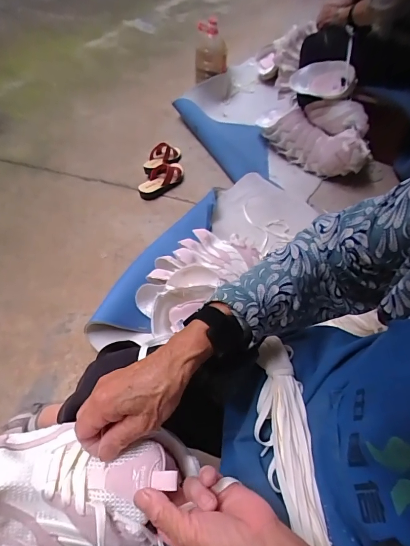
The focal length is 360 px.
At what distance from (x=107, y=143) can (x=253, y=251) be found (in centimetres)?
106.0

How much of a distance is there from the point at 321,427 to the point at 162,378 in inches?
7.49

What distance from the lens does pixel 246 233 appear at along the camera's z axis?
3.993 ft

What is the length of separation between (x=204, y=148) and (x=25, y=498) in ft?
4.927

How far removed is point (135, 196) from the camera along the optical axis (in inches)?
53.84

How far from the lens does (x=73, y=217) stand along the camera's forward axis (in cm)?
130.5

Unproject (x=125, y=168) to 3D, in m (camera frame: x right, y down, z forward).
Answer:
(-0.339, -0.449, 1.560)

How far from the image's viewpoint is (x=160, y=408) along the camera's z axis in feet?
1.060

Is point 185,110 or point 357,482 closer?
point 357,482

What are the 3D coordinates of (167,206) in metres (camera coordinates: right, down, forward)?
(-0.141, -0.250, 1.365)

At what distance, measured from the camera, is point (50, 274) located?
1.102 meters

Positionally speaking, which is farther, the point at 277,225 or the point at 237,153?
the point at 237,153

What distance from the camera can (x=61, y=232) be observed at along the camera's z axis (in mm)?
1244

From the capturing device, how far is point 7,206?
54.43 inches

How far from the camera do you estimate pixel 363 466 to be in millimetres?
320

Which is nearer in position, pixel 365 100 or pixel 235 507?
pixel 235 507

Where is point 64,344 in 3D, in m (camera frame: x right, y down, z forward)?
(-0.359, 0.184, 0.934)

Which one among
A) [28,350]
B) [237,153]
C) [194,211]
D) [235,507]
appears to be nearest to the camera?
[235,507]

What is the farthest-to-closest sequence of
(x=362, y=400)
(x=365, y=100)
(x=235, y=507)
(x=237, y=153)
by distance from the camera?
(x=237, y=153) > (x=365, y=100) > (x=362, y=400) > (x=235, y=507)

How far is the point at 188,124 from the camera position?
67.91 inches

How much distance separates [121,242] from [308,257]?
0.913 m

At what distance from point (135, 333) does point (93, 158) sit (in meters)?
0.992

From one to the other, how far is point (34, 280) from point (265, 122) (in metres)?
1.197
